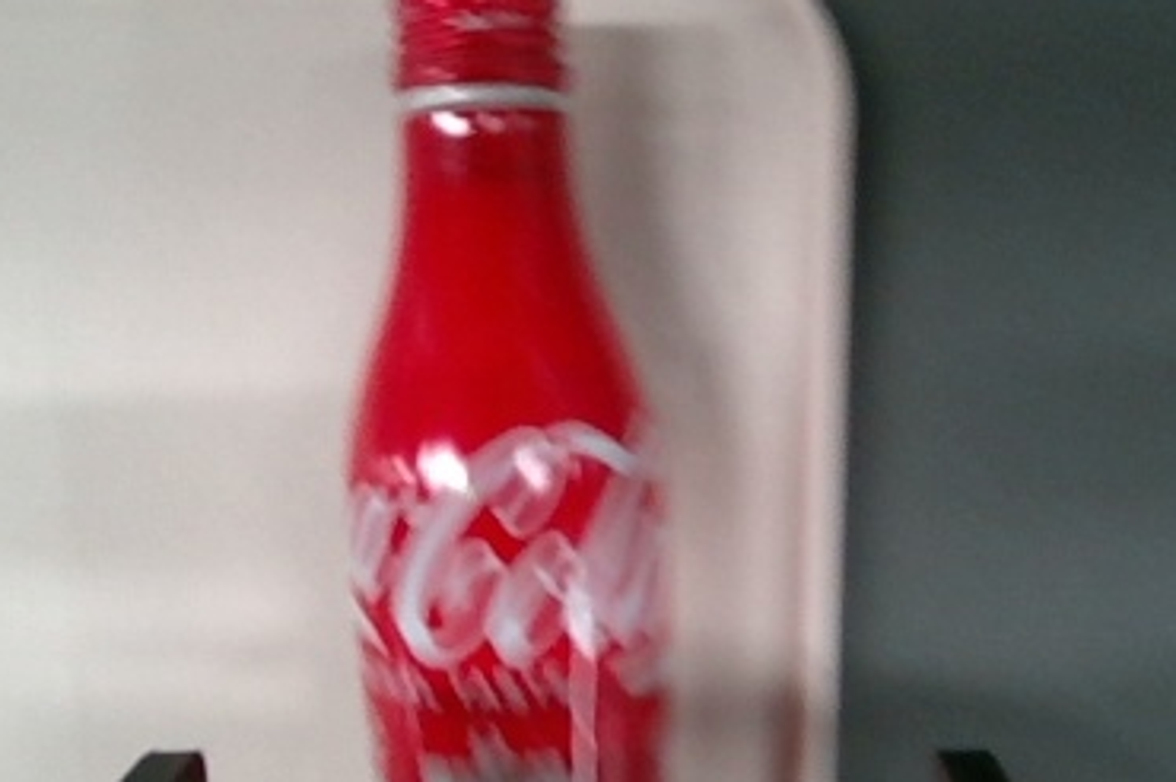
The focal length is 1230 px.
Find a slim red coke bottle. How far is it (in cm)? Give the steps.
Position in the image: (503, 576)
Opposite edges: (355, 555), (659, 539)
Span in the image = √((659 − 355)² + (555 − 539)²) = 304 px
Actual span ≈ 4.9 cm
Depth = focal length × actual span ÷ span in the image = 1230 × 4.9 ÷ 304 = 19.8 cm
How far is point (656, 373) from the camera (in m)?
0.235
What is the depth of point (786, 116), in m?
0.229
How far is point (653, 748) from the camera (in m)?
0.203
